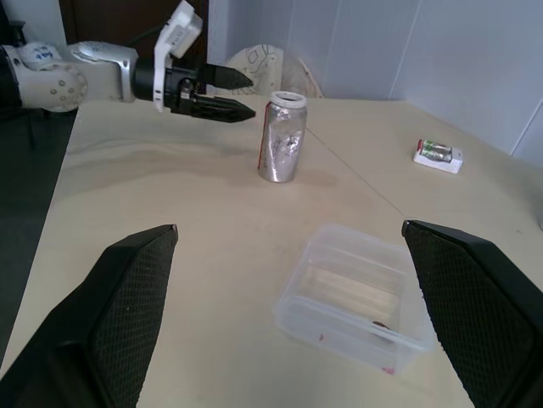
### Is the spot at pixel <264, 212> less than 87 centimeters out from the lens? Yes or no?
Yes.

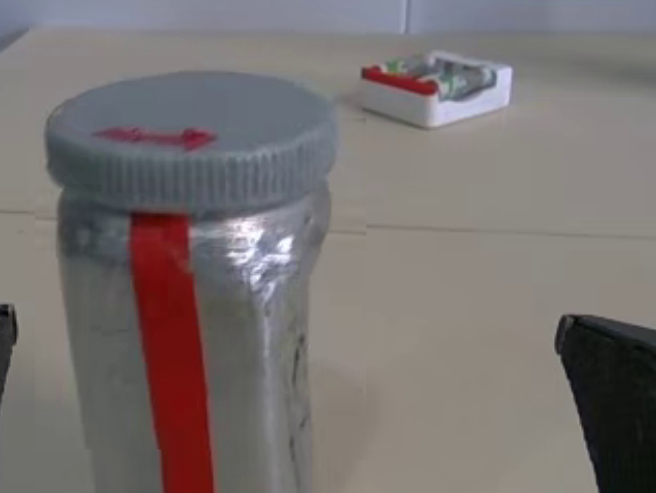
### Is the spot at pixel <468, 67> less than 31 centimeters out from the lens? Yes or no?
No.

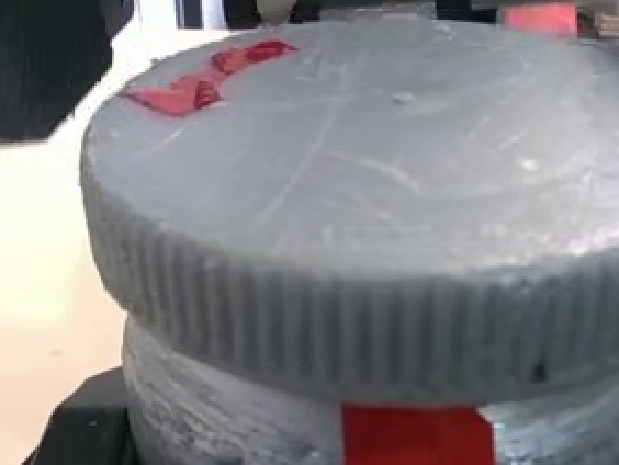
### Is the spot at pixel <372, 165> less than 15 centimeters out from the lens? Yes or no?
Yes.

